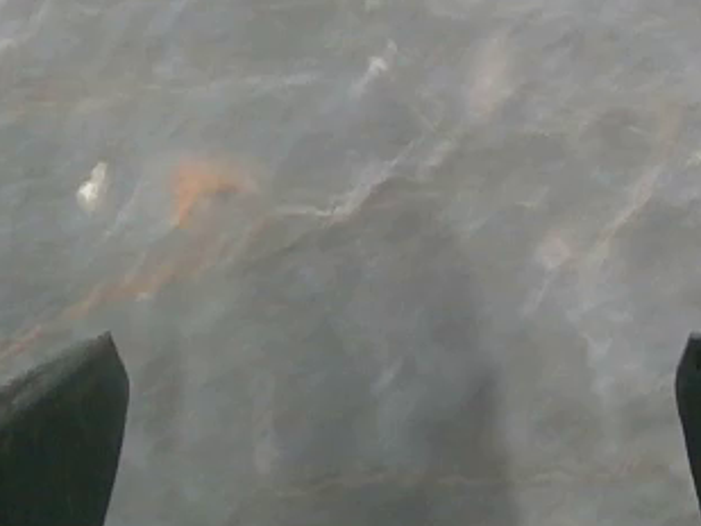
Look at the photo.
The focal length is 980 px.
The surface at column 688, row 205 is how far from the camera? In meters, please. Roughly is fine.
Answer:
About 0.24 m.
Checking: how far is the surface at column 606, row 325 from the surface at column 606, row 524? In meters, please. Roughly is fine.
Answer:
Looks like 0.04 m.
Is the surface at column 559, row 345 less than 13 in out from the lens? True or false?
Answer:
true
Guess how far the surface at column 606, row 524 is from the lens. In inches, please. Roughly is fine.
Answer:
8 in, roughly.
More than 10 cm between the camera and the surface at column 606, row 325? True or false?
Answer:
true
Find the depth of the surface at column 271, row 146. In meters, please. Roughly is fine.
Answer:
Roughly 0.21 m.
